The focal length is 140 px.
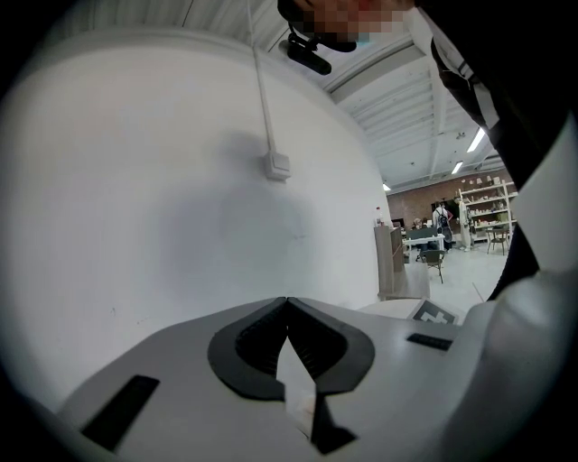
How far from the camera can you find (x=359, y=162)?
114.4cm

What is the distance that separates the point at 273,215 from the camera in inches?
17.79

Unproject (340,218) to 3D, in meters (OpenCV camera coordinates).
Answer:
(0.288, -0.065, 0.728)

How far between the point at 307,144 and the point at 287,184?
0.307 metres

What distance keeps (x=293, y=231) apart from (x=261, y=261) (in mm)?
163

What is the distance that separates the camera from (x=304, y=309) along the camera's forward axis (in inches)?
3.26

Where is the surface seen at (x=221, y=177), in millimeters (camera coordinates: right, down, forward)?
(-191, -154, 355)

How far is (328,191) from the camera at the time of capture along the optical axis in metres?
0.685

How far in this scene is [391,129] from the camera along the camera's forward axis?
1699mm

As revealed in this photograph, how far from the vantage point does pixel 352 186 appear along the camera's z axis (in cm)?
91.1

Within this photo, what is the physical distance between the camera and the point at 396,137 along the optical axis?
1893 mm

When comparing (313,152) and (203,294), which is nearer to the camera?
(203,294)

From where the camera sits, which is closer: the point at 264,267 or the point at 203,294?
the point at 203,294

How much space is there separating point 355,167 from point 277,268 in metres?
1.075

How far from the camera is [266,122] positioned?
1.555 ft

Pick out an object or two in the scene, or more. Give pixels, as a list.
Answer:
- desk (427,239)

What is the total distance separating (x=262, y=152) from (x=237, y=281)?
441 mm

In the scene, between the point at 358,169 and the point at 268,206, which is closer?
the point at 268,206
